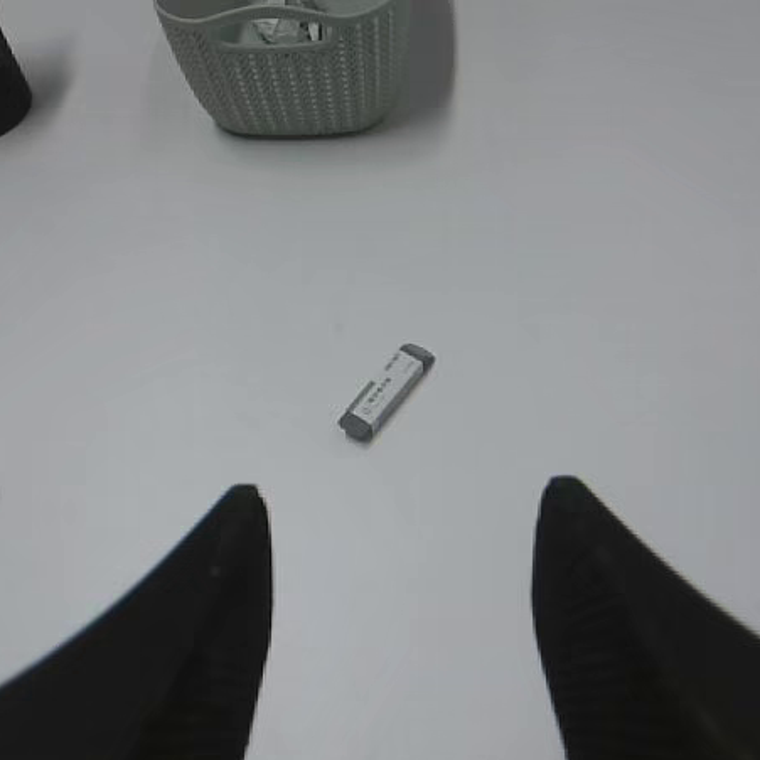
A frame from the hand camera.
Question: In this view, is the basket at (332, 85) located to the left of the fingertips?
Answer: Yes

Question: If the gripper were moved 50 cm forward, would its fingertips stop short of the eraser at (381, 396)?
Answer: No

Question: For reaching the basket at (332, 85), does the eraser go up or down in the picture?
Answer: up

